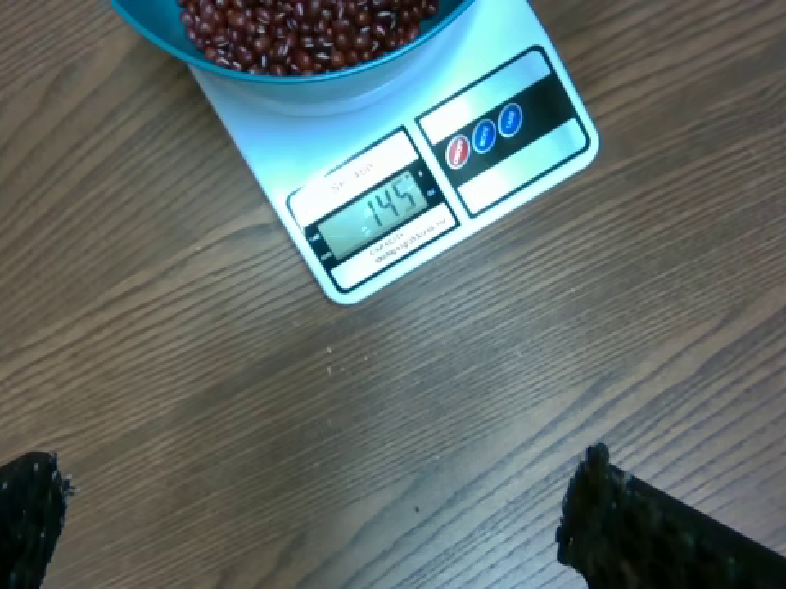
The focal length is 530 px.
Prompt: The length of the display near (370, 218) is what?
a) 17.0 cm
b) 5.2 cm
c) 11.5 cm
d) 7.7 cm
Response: b

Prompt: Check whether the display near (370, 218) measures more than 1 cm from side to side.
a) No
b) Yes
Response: b

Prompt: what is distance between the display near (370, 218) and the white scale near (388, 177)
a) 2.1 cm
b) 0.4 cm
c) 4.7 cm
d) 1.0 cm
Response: a

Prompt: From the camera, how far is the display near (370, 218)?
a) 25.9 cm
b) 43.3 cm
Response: a

